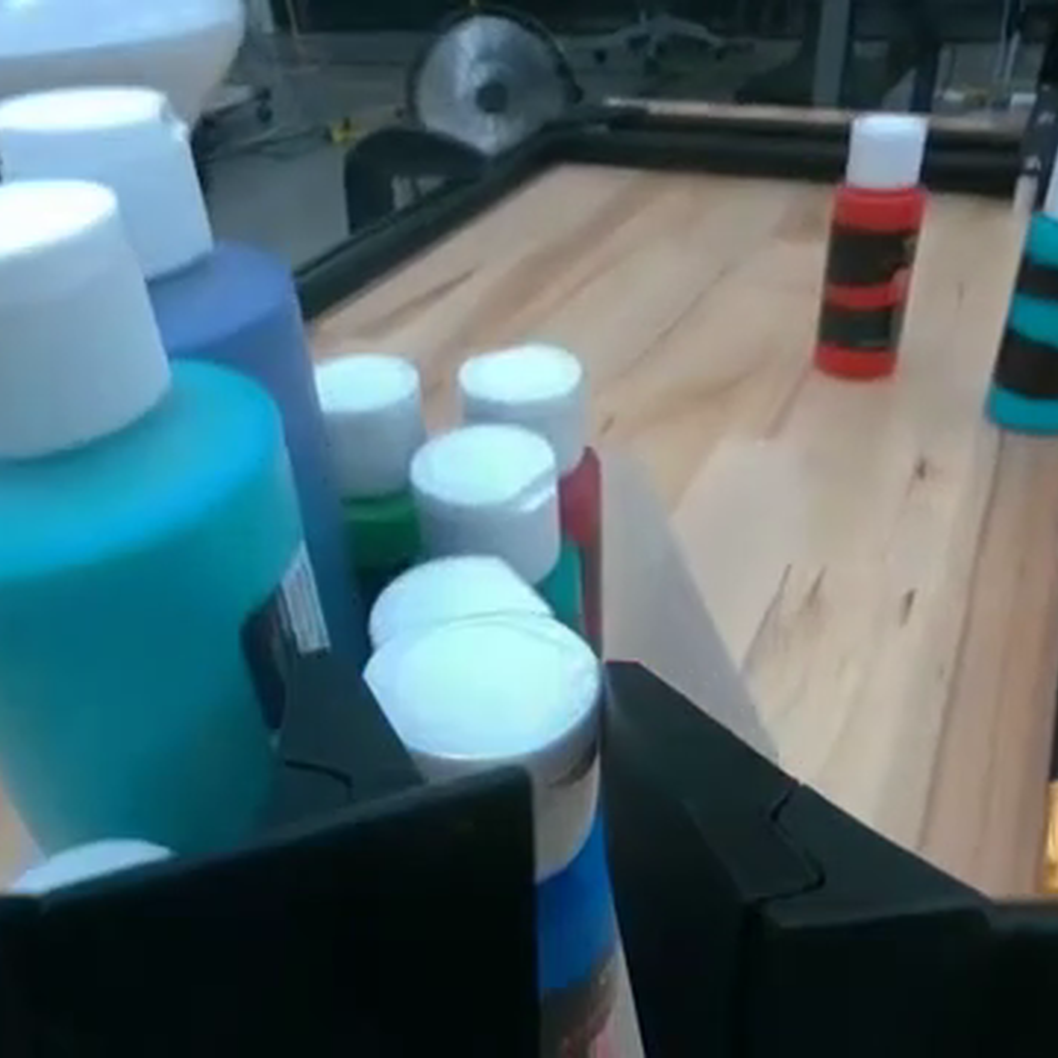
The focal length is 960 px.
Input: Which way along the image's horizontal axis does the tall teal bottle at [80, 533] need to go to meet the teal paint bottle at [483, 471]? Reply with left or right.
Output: right
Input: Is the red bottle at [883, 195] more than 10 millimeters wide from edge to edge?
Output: yes
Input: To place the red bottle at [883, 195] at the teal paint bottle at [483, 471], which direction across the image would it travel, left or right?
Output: left
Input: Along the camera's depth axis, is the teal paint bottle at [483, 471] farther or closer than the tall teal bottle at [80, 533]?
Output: farther
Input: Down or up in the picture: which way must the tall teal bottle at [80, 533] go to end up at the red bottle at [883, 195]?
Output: up
